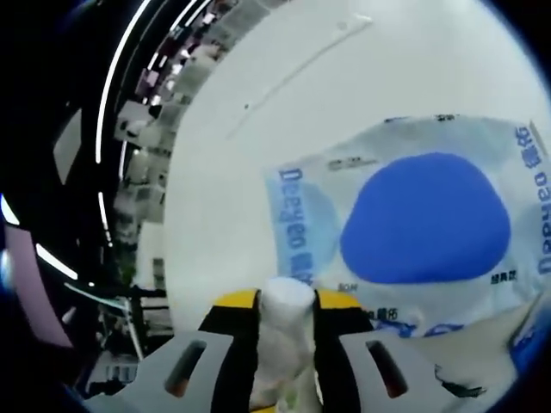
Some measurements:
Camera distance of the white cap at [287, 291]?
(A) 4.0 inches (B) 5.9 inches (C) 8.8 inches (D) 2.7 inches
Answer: A
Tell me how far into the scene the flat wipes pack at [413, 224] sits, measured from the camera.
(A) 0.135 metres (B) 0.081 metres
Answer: B
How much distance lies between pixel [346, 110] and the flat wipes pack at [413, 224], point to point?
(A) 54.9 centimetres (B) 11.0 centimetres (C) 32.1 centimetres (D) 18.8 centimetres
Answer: B
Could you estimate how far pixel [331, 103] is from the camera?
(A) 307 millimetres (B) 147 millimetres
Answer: B
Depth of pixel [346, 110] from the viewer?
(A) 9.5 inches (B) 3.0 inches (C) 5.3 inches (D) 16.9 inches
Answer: C
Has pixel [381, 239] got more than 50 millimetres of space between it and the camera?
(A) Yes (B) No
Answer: A
